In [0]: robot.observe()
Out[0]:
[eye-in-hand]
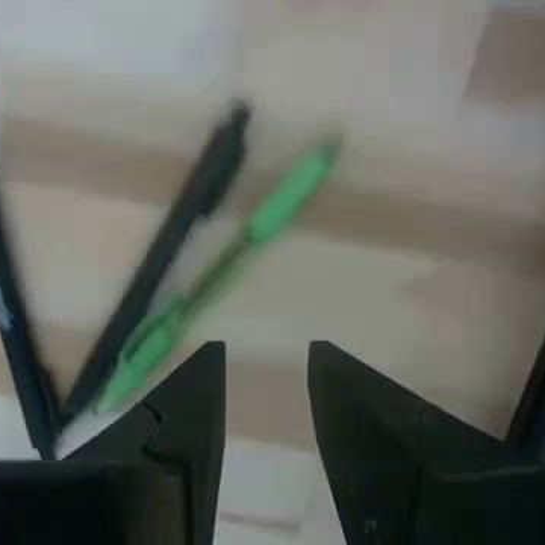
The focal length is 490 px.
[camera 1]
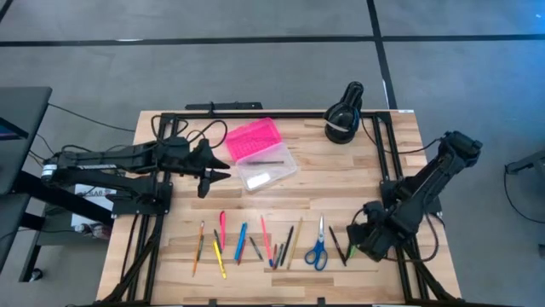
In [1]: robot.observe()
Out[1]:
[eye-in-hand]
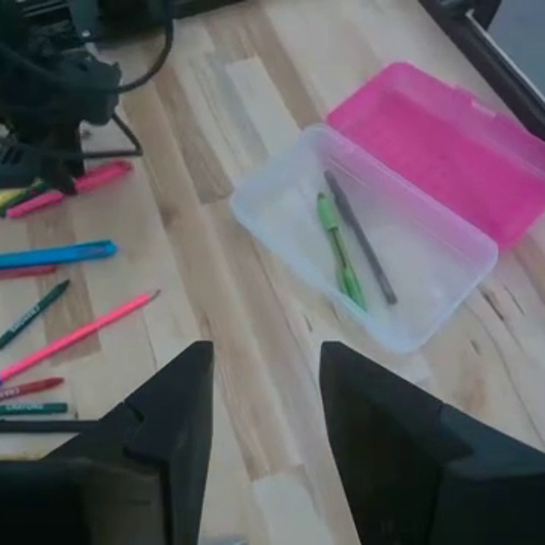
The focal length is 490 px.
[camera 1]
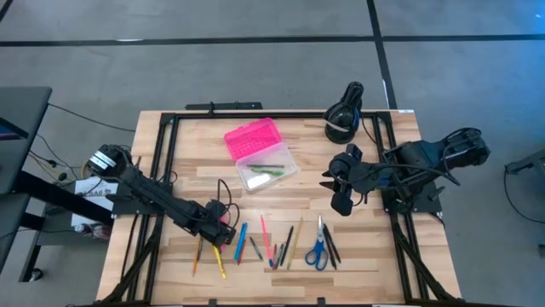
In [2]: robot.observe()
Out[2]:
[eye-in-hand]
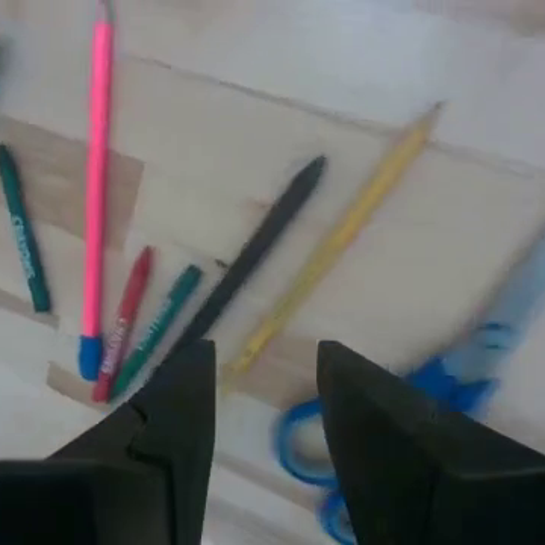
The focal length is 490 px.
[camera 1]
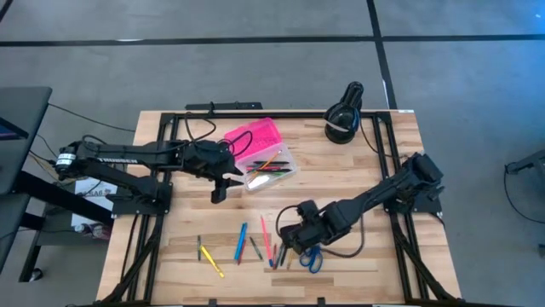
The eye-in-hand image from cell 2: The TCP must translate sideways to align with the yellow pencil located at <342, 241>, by 4.1 cm to the right.
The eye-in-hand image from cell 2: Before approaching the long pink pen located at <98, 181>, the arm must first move 6.8 cm to the left and 1.6 cm up.
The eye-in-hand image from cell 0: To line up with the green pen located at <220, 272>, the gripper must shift left.
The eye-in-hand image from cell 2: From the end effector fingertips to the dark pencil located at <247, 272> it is 11.5 cm.
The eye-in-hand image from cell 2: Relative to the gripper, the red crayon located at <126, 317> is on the left.
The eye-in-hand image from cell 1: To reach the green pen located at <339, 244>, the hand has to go right.
